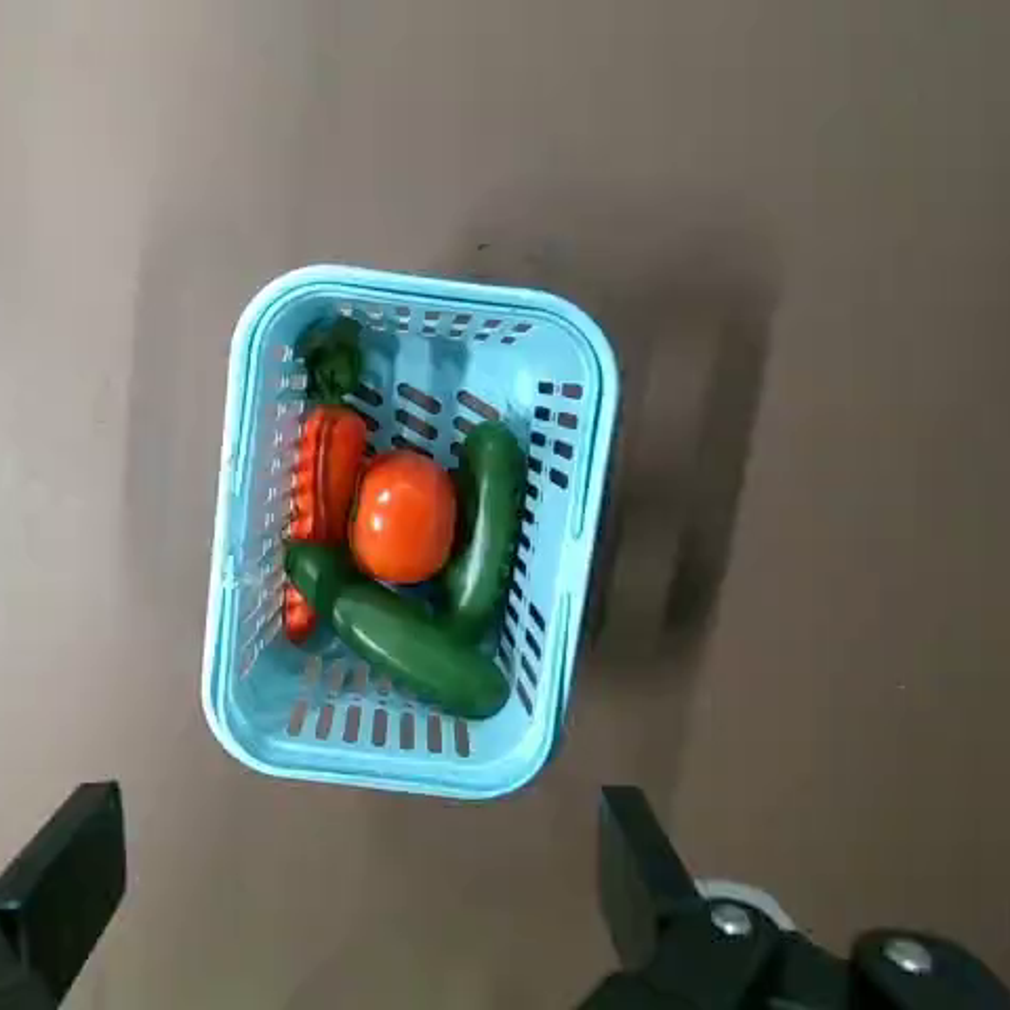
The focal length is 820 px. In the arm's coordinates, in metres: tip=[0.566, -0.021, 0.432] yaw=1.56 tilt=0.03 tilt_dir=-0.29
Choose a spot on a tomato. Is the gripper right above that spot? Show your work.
Tomato: pixel (402, 518)
Spot straight below the gripper: (403, 517)
Offset right in the image ≈ 0.000 m
Offset up in the image ≈ -0.001 m
Image right, in the arm's axes = (cos(yaw), sin(yaw)) = (cos(1.56), sin(1.56)) = (0.011, 1.000)
Image up, in the arm's axes = (-sin(yaw), cos(yaw)) = (-1.000, 0.011)
Move = offset right × image right + offset up × image up = 0.000 × (0.011, 1.000) + (-0.001) × (-1.000, 0.011) = (0.001, 0.000) m
New position = tip + move = (0.566, -0.021) + (0.001, 0.000) = (0.567, -0.021) m
Length of the move = √(0.001² + 0.000²) = 0.001 m
Lined up (within 0.02 m)? 0.001 < 0.02, so yes
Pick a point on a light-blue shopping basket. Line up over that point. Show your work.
Light-blue shopping basket: pixel (569, 630)
Spot straight below the gripper: (403, 517)
Offset right in the image ≈ 0.091 m
Offset up in the image ≈ -0.051 m
Image right, in the arm's axes = (cos(yaw), sin(yaw)) = (cos(1.56), sin(1.56)) = (0.011, 1.000)
Image up, in the arm's axes = (-sin(yaw), cos(yaw)) = (-1.000, 0.011)
Move = offset right × image right + offset up × image up = 0.091 × (0.011, 1.000) + (-0.051) × (-1.000, 0.011) = (0.052, 0.090) m
New position = tip + move = (0.566, -0.021) + (0.052, 0.090) = (0.618, 0.069) m
Length of the move = √(0.052² + 0.090²) = 0.104 m
Lined up before moving (within 0.02 m)? 0.104 ≥ 0.02, so no
